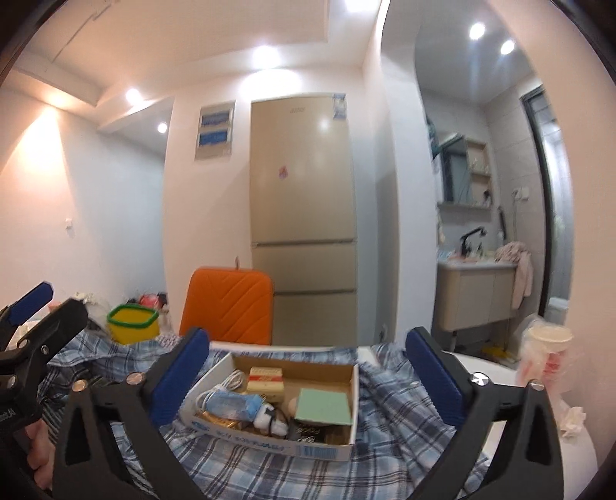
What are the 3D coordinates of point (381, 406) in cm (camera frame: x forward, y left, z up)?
(29.2, -11.0, -22.1)

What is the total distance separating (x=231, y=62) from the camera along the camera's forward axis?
136.5cm

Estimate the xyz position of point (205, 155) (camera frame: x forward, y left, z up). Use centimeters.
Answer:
(160.4, 80.8, 81.5)

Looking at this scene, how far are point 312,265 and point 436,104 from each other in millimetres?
1788

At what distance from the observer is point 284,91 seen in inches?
60.43

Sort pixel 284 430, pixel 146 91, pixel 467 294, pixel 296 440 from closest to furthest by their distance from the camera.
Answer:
pixel 296 440, pixel 284 430, pixel 467 294, pixel 146 91

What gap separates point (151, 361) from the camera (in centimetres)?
35.9

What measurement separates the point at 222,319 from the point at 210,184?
1.325m

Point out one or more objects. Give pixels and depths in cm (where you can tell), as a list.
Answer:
- green card [325, 405]: 27.4 cm
- bagged paper cup [546, 357]

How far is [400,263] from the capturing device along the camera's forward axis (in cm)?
121.1

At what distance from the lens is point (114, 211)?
220.8cm

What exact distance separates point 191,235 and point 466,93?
2.699 m

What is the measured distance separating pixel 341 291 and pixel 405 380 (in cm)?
82.2

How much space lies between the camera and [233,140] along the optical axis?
1586mm

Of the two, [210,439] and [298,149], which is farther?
[298,149]

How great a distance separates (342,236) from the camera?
1133 millimetres

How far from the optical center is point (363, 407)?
315mm

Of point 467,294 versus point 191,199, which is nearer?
point 467,294
